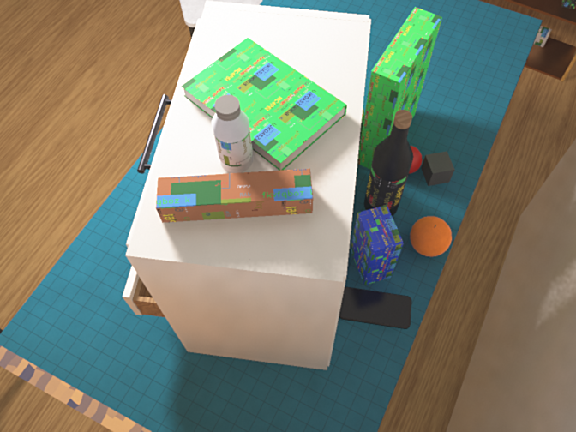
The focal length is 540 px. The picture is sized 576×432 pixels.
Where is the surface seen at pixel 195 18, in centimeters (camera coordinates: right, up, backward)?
(-36.8, 78.3, -216.9)

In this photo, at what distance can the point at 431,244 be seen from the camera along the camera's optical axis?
1088mm

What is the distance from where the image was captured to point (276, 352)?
3.198 feet

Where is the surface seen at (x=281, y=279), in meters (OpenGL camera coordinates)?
(-0.008, -0.078, -0.675)

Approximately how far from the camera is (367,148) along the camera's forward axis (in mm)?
1200

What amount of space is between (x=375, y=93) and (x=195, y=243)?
53.4cm

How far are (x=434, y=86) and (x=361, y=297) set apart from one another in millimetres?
614

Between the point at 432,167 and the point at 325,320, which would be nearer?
the point at 325,320

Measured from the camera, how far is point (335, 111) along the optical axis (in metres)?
0.76

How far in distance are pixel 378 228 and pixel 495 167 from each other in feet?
5.09

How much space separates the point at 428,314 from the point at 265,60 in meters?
1.47

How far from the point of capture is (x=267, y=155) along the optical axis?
29.09 inches

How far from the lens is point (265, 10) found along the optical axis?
89.4cm

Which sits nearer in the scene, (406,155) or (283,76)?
(283,76)

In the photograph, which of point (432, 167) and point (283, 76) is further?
point (432, 167)

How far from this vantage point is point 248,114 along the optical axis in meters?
0.76

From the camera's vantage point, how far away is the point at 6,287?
6.932 ft

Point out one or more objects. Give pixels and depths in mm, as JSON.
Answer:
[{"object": "book", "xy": [268, 100], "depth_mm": 772}, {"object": "bottle", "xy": [390, 166], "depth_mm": 1026}, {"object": "box", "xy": [234, 195], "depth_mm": 675}]
